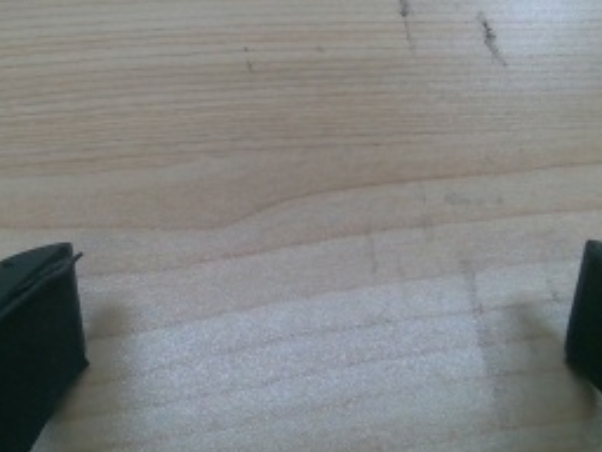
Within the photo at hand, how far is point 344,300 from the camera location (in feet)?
0.346

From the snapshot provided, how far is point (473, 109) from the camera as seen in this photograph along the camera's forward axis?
13.0 centimetres

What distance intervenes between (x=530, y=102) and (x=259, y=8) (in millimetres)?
76

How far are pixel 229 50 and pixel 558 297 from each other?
0.324 feet

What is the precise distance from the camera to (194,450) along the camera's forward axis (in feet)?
0.299

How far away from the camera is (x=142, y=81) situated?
0.425ft

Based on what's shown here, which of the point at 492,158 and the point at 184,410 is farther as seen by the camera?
the point at 492,158

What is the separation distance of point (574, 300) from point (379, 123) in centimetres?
6.0

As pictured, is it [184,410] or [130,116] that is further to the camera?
[130,116]

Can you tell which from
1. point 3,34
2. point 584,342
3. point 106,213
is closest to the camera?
point 584,342

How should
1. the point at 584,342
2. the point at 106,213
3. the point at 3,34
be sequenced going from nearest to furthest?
1. the point at 584,342
2. the point at 106,213
3. the point at 3,34

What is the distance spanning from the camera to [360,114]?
0.128 metres

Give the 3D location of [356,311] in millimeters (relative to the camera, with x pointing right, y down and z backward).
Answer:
(11, 17, -105)

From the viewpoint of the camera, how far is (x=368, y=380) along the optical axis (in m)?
0.098

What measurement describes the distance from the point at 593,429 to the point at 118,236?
10.2cm

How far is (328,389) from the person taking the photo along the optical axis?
9.7 centimetres

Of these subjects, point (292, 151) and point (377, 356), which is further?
point (292, 151)

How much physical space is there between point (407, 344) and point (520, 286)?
28 millimetres

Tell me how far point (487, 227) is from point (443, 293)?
0.020 meters

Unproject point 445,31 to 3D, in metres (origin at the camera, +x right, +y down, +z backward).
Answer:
(0.039, -0.053, -0.141)

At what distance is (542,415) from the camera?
0.320ft

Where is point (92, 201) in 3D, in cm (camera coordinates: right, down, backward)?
(-4.7, -0.6, -11.4)

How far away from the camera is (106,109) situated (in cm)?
12.5
